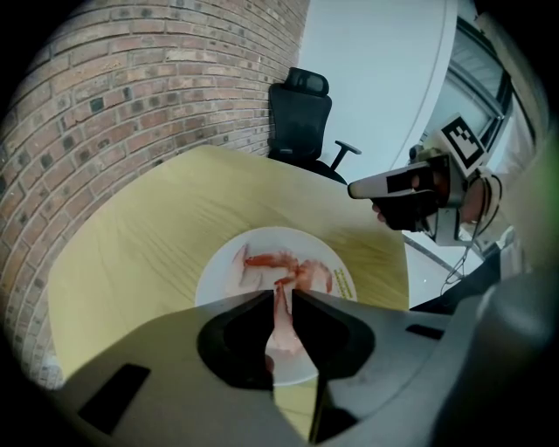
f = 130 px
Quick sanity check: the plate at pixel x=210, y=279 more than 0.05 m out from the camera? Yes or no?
Yes
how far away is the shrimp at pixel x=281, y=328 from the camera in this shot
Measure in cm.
11.1 cm
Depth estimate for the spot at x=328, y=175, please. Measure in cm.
92.7 cm
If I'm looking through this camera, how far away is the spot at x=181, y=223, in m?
0.164 m
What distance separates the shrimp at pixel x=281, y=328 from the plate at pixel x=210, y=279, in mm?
85 mm
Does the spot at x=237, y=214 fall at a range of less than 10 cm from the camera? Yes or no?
No
